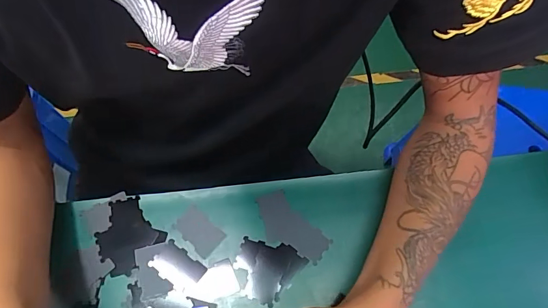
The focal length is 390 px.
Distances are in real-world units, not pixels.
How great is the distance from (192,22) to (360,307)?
0.789ft

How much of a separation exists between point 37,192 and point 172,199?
130mm

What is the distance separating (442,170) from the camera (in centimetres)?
34.8

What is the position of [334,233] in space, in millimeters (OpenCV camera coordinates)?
(64, 83, 408)

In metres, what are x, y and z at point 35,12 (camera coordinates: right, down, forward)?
(-0.157, -0.093, 0.257)

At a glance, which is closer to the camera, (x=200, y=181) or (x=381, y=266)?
(x=381, y=266)

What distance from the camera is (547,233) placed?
0.419 m

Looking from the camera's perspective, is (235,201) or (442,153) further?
(235,201)

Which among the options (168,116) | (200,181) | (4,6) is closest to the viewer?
(4,6)

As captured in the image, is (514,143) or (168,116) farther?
(514,143)

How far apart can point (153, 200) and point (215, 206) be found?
0.069m

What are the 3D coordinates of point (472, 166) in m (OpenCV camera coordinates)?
(0.179, 0.011, 0.351)

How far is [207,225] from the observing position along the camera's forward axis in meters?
0.419

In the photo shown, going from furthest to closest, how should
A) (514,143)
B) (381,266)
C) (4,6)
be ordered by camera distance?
(514,143) → (381,266) → (4,6)

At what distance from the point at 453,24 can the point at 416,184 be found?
0.138 m

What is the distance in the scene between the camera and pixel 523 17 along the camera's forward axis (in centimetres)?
28.3

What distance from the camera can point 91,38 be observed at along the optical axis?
0.281m

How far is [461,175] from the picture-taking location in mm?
348

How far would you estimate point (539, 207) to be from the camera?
42.9 centimetres

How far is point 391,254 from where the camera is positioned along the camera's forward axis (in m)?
0.324

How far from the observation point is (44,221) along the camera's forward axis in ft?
1.222

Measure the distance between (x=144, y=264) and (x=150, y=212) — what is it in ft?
0.179

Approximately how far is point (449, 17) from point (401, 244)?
0.182m
